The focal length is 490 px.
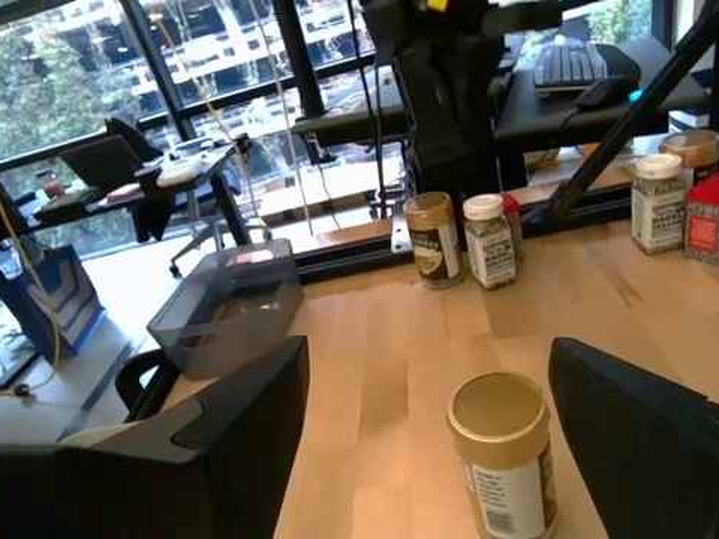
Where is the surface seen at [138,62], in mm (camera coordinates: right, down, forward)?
(-1470, -1382, 3260)

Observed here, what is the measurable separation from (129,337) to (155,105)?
1.679m

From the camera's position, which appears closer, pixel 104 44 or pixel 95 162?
pixel 95 162

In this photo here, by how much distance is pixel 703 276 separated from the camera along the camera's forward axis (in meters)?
0.499

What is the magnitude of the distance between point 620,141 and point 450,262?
10.29 inches

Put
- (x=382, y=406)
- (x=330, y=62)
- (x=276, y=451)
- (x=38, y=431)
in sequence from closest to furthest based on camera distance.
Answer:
(x=276, y=451) → (x=382, y=406) → (x=38, y=431) → (x=330, y=62)

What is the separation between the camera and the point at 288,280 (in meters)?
0.651

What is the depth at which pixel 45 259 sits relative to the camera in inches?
102.30

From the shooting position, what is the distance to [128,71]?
10.770ft

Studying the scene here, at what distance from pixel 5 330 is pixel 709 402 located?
12.655 feet

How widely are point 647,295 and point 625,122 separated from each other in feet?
0.746

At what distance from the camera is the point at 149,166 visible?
2.118 meters

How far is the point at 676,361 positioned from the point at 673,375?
0.70 inches

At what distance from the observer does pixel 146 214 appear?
2723mm

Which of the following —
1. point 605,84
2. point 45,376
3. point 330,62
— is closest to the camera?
point 605,84

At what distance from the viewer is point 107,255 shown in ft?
12.145

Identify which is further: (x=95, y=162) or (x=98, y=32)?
(x=98, y=32)

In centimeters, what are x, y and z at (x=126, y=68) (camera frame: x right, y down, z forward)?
(-155.6, -134.8, 327.4)

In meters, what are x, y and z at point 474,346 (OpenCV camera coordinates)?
(0.120, 0.081, 0.504)

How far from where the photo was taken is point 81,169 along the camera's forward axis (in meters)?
2.282

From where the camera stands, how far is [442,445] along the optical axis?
40.6cm

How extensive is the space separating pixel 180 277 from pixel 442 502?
3008 millimetres

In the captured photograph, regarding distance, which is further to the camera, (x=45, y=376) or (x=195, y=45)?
(x=195, y=45)
